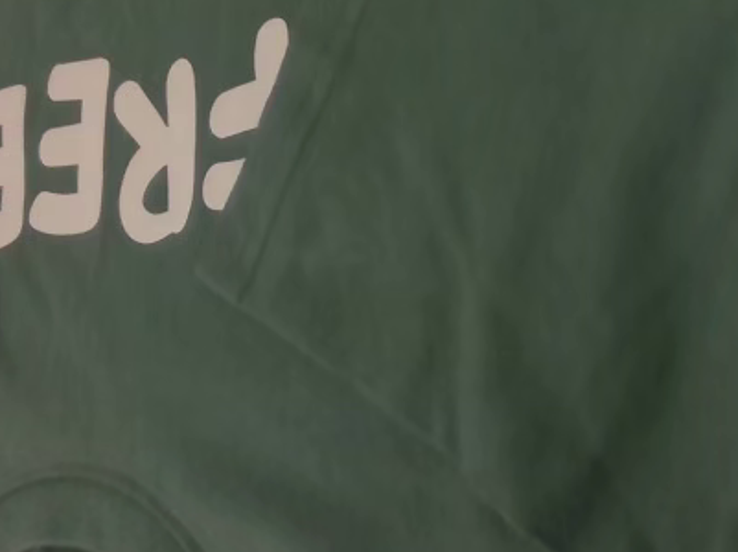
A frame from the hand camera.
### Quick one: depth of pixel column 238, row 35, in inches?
12 inches.

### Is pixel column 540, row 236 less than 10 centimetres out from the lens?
No.

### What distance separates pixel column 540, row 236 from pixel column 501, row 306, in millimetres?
18 millimetres.

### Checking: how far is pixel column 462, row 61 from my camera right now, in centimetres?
25 centimetres.

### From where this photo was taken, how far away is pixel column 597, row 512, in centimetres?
22 centimetres.

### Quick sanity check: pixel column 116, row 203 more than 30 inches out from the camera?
No.

